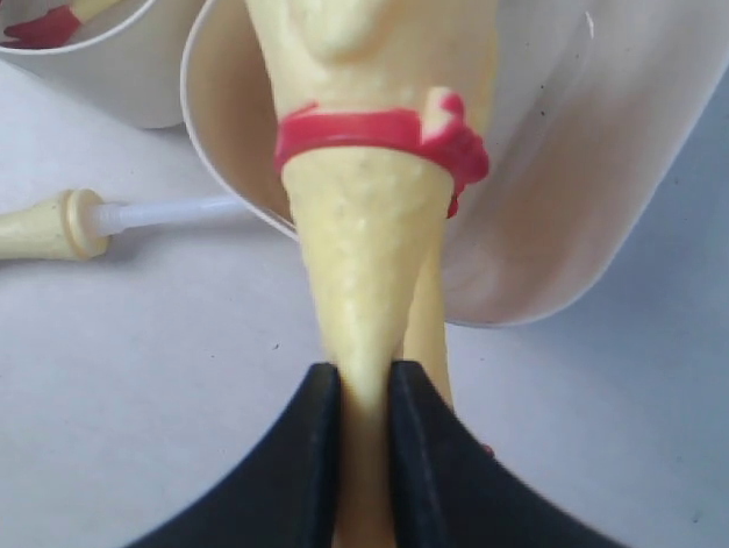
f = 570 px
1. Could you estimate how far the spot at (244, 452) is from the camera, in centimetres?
about 35.1 centimetres
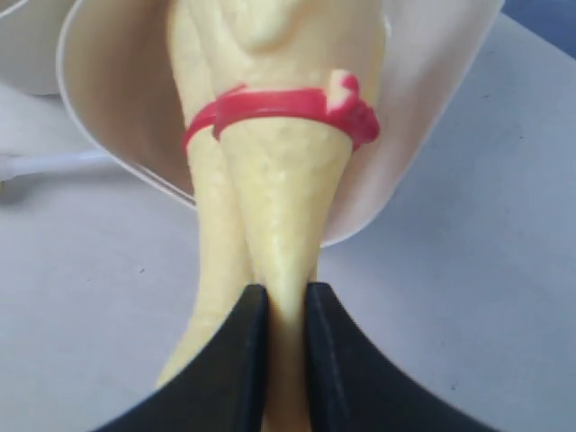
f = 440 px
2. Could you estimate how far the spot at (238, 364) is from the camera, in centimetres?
about 7.8 centimetres
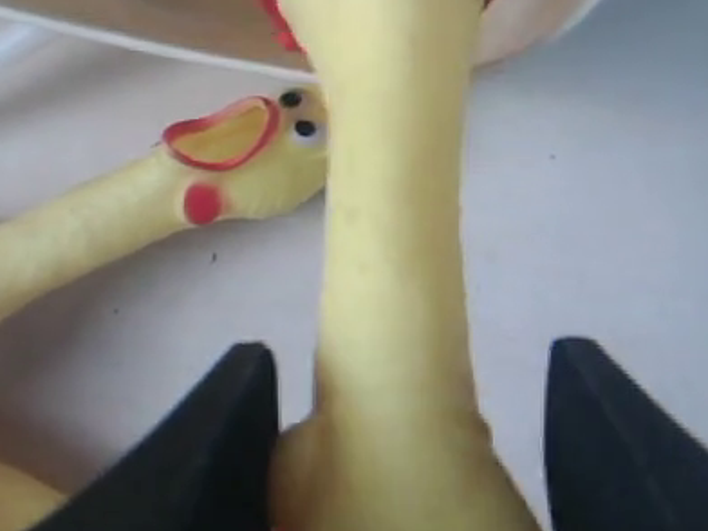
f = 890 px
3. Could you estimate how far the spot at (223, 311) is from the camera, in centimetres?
about 32.6 centimetres
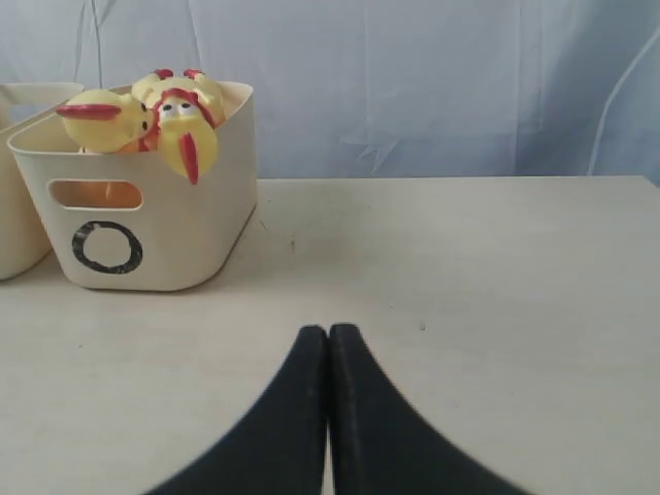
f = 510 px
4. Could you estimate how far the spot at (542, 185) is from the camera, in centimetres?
about 66.4 centimetres
